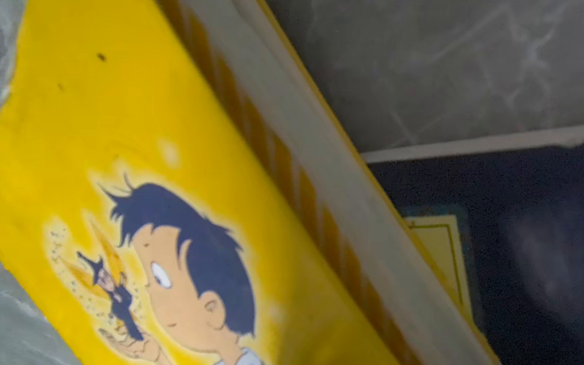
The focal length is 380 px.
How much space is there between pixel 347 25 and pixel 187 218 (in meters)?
0.05

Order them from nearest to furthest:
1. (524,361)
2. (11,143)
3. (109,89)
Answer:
(524,361), (109,89), (11,143)

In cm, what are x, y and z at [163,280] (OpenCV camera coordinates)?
(-3.2, 2.5, 11.5)

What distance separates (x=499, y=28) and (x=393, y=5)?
21mm

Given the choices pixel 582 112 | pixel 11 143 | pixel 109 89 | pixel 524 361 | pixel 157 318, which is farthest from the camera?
pixel 11 143

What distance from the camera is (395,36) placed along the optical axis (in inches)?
2.97

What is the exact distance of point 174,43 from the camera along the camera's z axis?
83 millimetres

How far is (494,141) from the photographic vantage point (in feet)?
0.23

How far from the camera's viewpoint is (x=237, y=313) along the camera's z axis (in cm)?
9.6

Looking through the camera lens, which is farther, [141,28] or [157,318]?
[157,318]

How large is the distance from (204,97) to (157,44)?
1.4 centimetres

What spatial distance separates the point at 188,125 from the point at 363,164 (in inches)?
1.41

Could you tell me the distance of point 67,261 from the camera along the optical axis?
152 millimetres

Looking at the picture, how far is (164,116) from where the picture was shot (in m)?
0.09

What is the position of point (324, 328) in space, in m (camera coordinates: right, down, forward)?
(0.007, 0.028, 0.078)

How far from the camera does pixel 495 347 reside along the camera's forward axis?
8.2 cm

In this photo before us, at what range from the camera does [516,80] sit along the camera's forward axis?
0.06 m

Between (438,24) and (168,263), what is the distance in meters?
0.08

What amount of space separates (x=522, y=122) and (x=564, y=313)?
0.132 ft

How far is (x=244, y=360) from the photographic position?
100 millimetres

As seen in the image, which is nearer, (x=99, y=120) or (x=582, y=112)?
(x=582, y=112)

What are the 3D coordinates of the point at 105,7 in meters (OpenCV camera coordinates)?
(-0.035, -0.032, 0.094)

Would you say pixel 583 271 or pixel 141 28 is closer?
pixel 583 271
